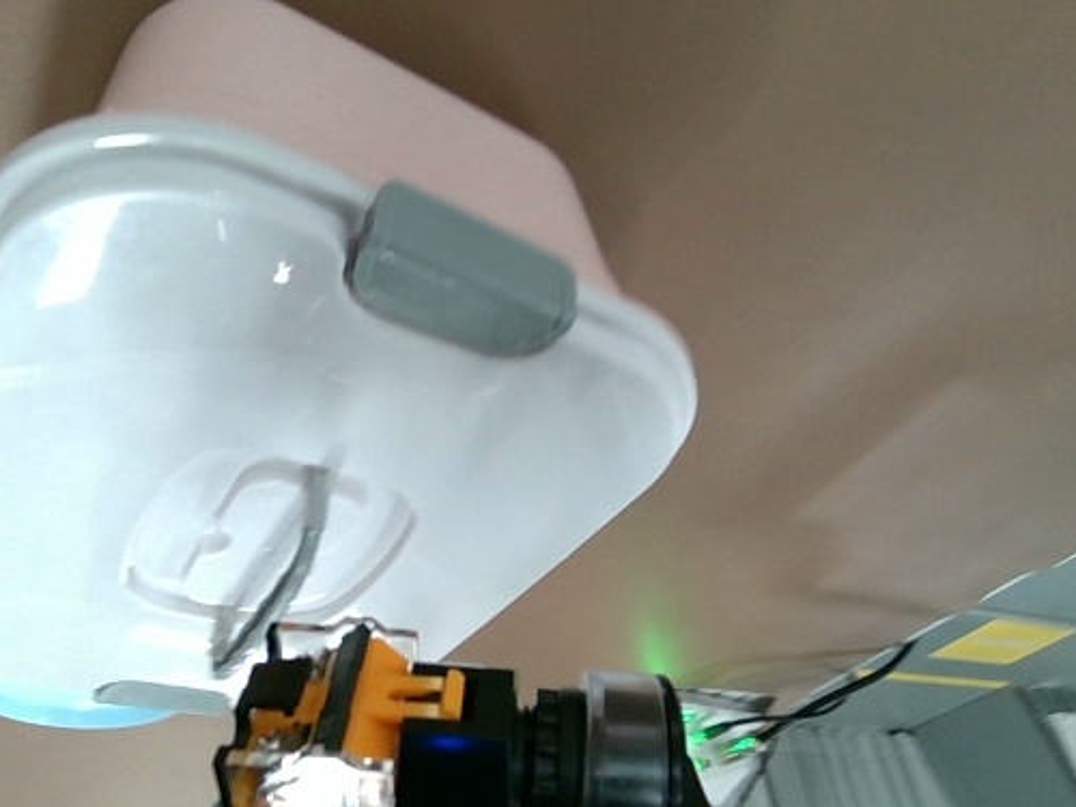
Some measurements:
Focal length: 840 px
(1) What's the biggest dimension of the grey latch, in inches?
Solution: 2.5 inches
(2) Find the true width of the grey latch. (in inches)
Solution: 1.3 inches
